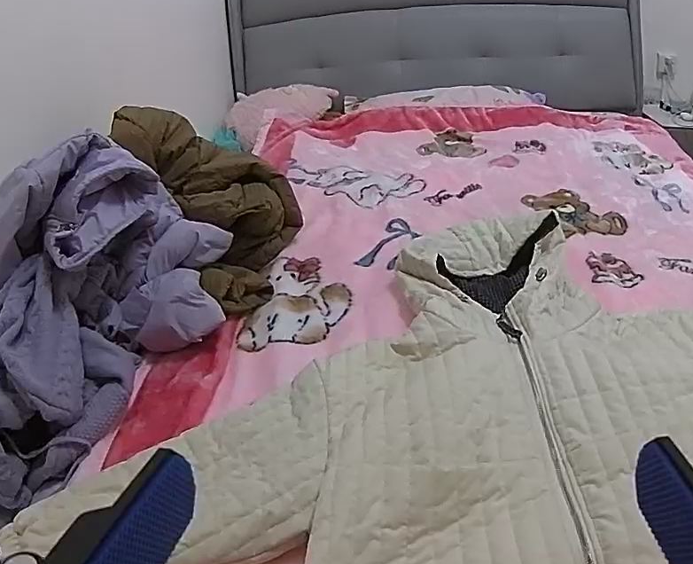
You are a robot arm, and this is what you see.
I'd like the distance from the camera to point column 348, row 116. 1651 millimetres
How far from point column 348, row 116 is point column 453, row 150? 411 millimetres
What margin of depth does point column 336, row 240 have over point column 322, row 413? 440 millimetres
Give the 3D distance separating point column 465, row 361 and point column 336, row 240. 462 millimetres
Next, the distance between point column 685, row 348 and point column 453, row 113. 1206 millimetres
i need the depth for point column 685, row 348 544 millimetres
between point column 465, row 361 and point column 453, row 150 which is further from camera Point column 453, row 150
